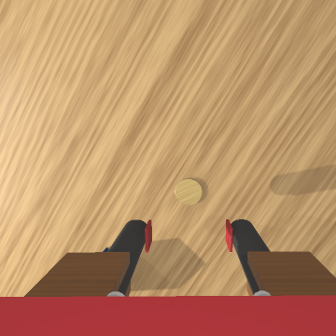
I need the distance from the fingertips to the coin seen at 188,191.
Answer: Approx. 3.7 centimetres.
